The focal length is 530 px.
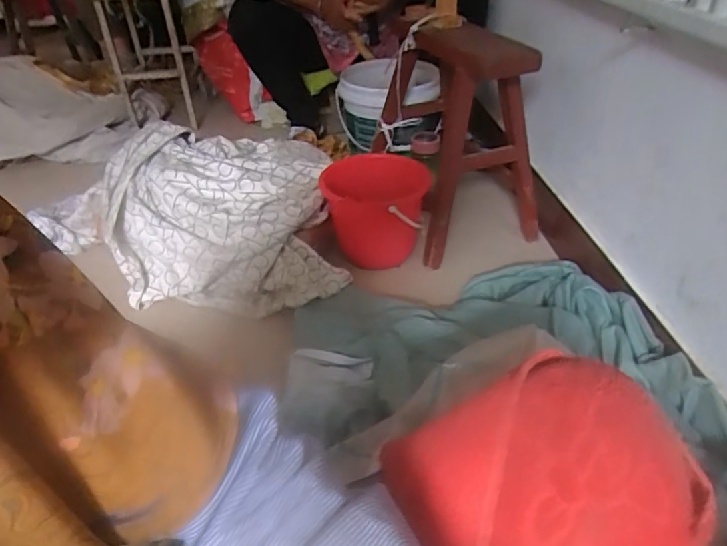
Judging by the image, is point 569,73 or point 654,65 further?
point 569,73

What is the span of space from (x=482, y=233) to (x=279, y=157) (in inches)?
20.46

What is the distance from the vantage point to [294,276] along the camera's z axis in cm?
102.7

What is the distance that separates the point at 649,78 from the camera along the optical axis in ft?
2.624

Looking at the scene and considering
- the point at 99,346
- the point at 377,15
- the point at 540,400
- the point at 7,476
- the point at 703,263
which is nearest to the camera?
the point at 7,476

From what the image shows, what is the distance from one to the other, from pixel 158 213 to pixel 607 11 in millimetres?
887

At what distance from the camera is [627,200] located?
0.909m

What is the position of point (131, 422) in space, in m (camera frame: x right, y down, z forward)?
(-0.100, 0.064, 0.228)

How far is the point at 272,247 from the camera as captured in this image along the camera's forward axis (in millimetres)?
1037

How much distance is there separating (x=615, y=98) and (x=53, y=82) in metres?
1.623

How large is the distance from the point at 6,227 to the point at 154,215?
3.025 ft

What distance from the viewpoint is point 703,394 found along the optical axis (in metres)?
0.719

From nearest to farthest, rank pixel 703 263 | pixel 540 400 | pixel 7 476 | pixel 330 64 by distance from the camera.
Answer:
pixel 7 476
pixel 540 400
pixel 703 263
pixel 330 64

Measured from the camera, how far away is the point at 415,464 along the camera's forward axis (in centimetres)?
32.9

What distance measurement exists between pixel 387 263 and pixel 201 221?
1.287 ft

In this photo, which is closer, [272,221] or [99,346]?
[99,346]

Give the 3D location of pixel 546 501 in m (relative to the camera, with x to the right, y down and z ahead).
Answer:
(0.103, 0.129, 0.300)

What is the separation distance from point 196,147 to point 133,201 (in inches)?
7.01

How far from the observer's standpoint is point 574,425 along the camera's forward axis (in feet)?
1.027

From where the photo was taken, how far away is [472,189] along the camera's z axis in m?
1.423

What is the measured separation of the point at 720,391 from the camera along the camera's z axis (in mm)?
716

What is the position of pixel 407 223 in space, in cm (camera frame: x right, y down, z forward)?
(8.5, -9.5, 102.4)

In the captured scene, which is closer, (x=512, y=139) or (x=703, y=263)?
(x=703, y=263)
